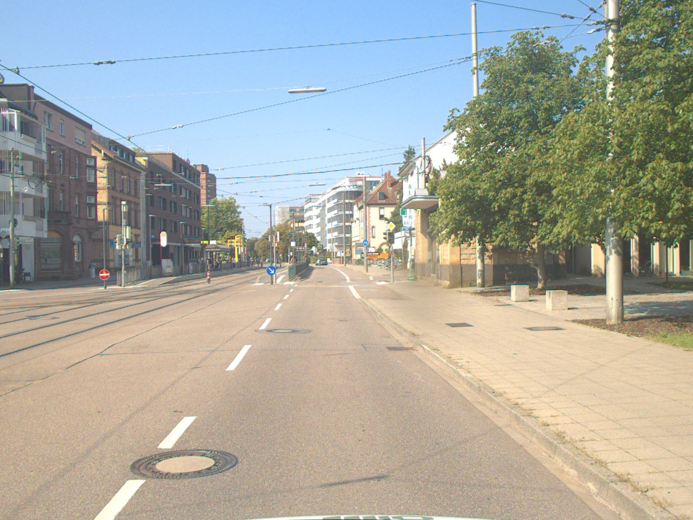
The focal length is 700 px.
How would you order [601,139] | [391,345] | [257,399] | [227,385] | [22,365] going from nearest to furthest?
[257,399] < [227,385] < [22,365] < [391,345] < [601,139]

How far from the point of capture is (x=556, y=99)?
984 inches

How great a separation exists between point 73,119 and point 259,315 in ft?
171

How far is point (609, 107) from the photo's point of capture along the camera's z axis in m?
13.9

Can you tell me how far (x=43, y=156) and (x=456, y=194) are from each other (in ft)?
128

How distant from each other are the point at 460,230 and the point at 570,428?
21244mm

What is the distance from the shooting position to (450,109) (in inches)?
1093

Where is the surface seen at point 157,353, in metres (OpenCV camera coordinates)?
(-3.28, 1.55, 12.14)

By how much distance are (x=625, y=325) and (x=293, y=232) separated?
131 feet

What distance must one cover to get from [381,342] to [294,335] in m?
2.06

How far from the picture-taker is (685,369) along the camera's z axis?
343 inches

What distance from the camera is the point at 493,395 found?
779 centimetres

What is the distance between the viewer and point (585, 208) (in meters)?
16.7

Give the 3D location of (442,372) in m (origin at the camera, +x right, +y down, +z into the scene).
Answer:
(1.37, 1.54, 10.05)

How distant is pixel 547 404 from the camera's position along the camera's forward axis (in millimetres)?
7105

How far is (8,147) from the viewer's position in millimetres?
48743

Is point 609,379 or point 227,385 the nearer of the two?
point 609,379

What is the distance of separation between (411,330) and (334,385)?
611 cm

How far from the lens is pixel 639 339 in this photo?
11947 millimetres

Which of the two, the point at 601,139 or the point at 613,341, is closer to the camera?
the point at 613,341

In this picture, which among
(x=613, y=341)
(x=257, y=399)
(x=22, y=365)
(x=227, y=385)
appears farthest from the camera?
(x=613, y=341)

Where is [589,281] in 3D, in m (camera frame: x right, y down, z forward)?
(10.78, 0.89, 31.12)

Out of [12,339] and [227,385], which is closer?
[227,385]
